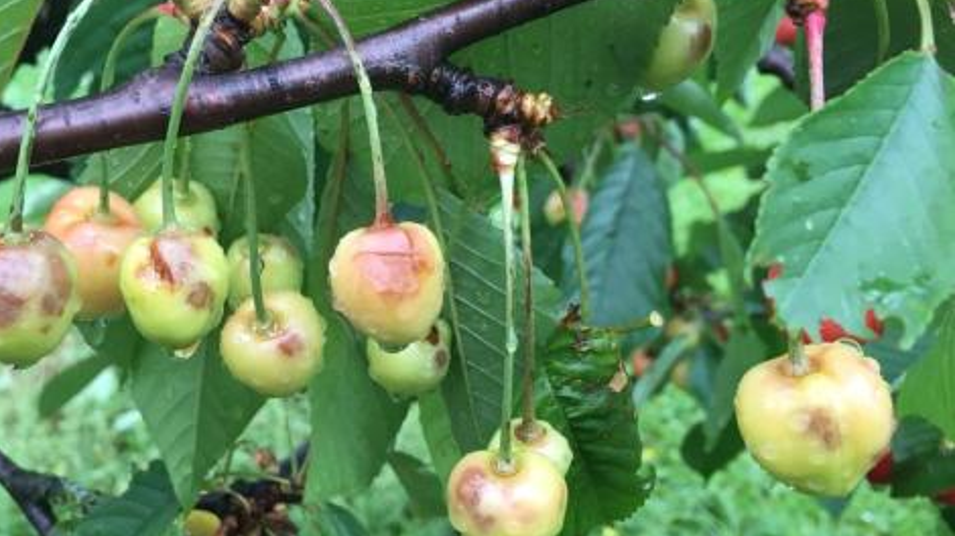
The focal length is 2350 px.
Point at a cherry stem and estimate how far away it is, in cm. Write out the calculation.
Pixel: (506, 189)
Opposite edges: (502, 132), (511, 461)
Size in the image = √((511 − 502)² + (461 − 132)²) = 329 px
True size ≈ 4.5 cm
Distance = focal length × true size ÷ size in the image = 2350 × 4.5 ÷ 329 = 32.1 cm
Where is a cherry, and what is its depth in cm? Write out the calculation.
Pixel: (817, 419)
Opposite edges: (738, 419), (893, 417)
Size in the image = √((893 − 738)² + (419 − 417)²) = 155 px
True size ≈ 2.0 cm
Distance = focal length × true size ÷ size in the image = 2350 × 2.0 ÷ 155 = 30.3 cm
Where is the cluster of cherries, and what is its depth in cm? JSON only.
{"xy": [200, 291], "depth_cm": 31.0}
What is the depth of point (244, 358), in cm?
32.6
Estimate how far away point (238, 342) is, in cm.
32.7
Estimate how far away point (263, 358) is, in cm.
32.5
